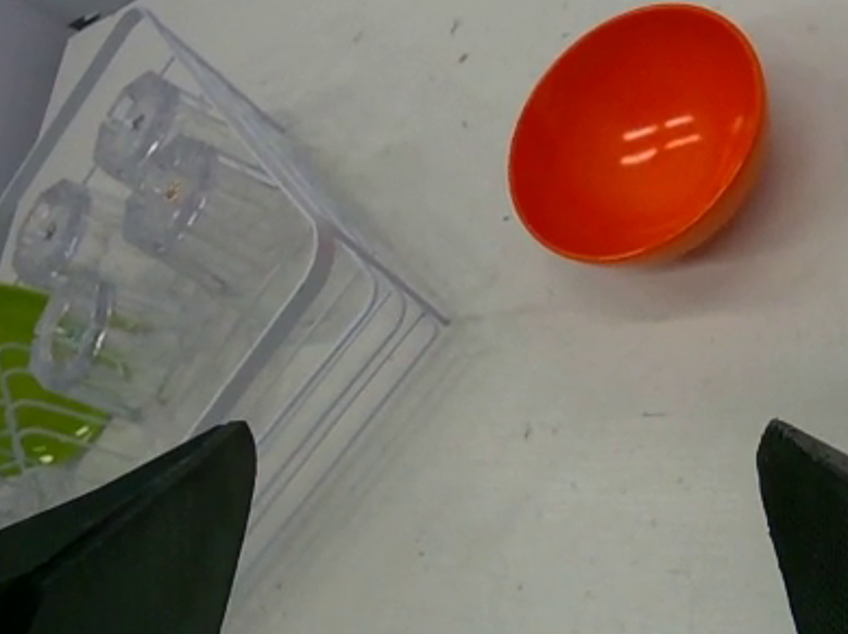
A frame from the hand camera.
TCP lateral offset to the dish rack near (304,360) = left 4.6 inches
